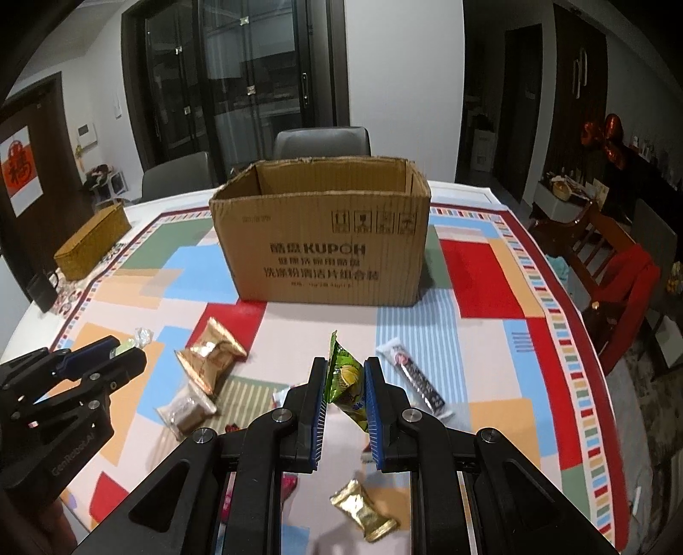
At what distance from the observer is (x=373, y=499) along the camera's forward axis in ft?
0.57

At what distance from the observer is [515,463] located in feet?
0.15

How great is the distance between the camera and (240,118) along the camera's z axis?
4.164ft

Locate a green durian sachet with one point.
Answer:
(344, 382)

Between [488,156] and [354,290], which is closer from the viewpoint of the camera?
[354,290]

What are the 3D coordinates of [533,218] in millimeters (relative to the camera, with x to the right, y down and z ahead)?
(1797, -724, 1971)

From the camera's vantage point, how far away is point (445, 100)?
100.1cm

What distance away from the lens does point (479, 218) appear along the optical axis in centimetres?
50.2

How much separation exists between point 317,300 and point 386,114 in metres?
1.24

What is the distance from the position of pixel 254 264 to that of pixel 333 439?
8.21 inches

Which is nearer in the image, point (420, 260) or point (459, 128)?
point (420, 260)

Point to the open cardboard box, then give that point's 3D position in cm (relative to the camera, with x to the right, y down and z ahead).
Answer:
[325,252], at (-2.1, -4.4, 27.4)

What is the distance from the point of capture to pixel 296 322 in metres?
0.32

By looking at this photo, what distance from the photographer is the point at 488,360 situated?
0.26m

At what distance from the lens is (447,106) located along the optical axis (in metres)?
1.02

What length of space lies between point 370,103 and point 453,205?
93.9 cm

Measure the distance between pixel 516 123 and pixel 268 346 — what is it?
3343 millimetres

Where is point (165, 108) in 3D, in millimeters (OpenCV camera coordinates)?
(-1290, -1331, 1189)

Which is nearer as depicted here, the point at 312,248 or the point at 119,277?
the point at 312,248
